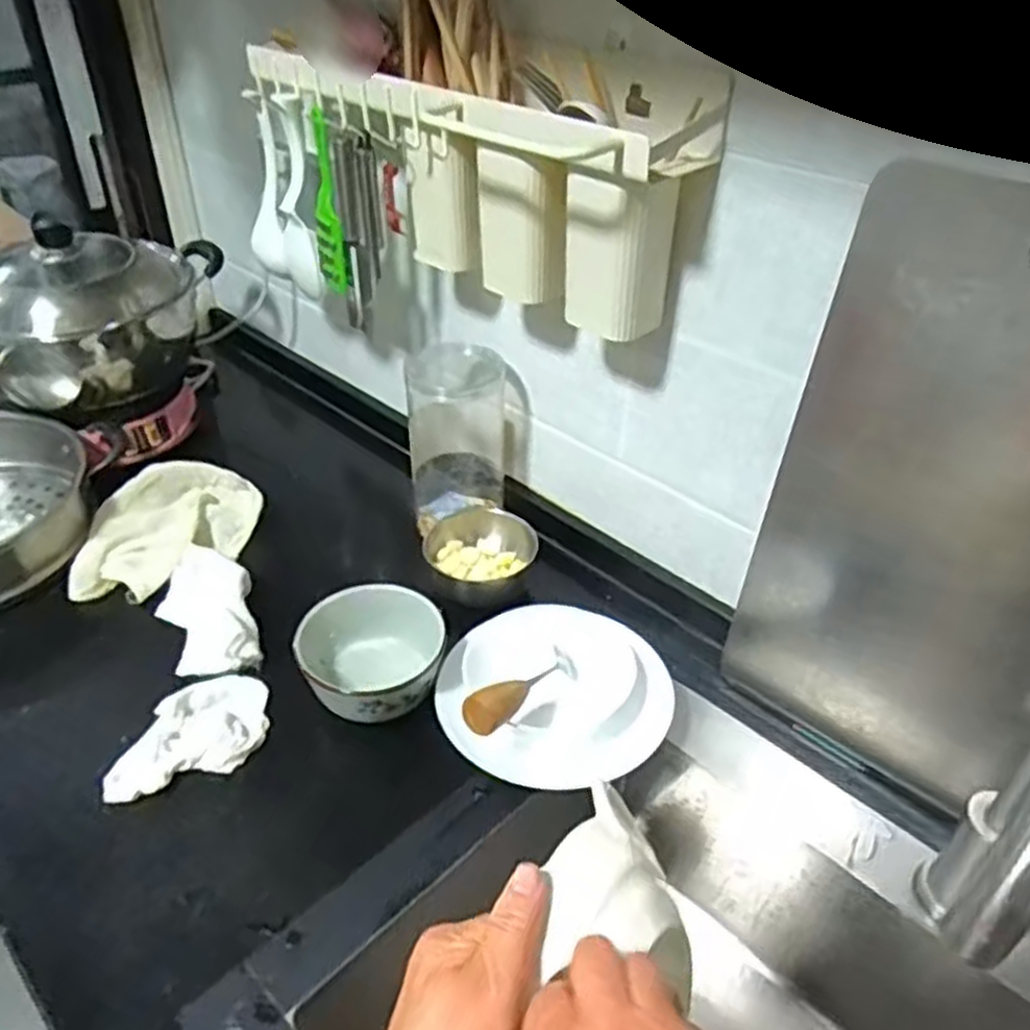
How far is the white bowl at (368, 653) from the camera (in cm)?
70.9
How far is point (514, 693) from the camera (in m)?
0.650
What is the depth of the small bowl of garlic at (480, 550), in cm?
81.0
